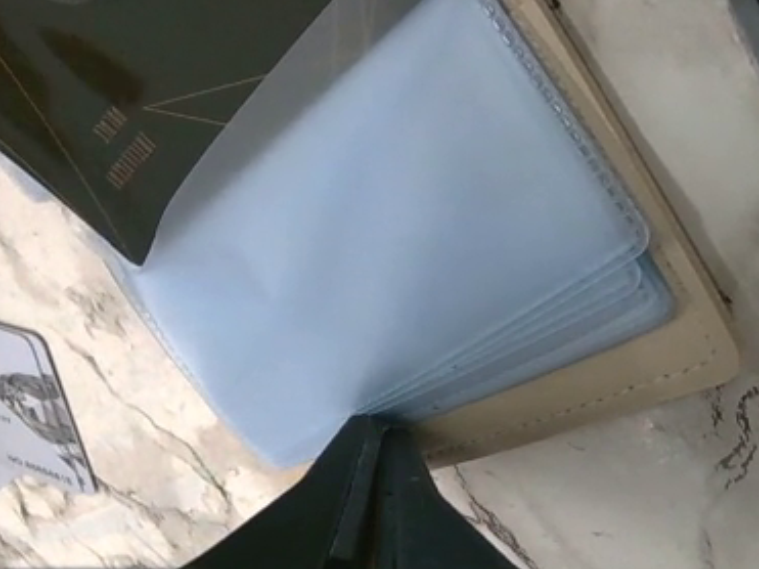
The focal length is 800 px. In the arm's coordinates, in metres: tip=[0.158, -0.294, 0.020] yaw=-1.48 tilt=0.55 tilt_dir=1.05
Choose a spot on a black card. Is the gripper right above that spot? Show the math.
Black card: pixel (107, 95)
Where the gripper would land: (398, 419)
Offset right in the image ≈ -0.046 m
Offset up in the image ≈ 0.060 m
Image right, in the arm's axes = (cos(yaw), sin(yaw)) = (cos(-1.48), sin(-1.48)) = (0.091, -0.996)
Image up, in the arm's axes = (-sin(yaw), cos(yaw)) = (0.996, 0.091)
Move = offset right · image right + offset up · image up = -0.046 · (0.091, -0.996) + 0.060 · (0.996, 0.091) = (0.056, 0.051) m
Target = tip + move = (0.158, -0.294) + (0.056, 0.051) = (0.214, -0.243) m
Length of the move = √(0.056² + 0.051²) = 0.076 m
Lined up (within 0.02 m)? 0.076 ≥ 0.02, so no
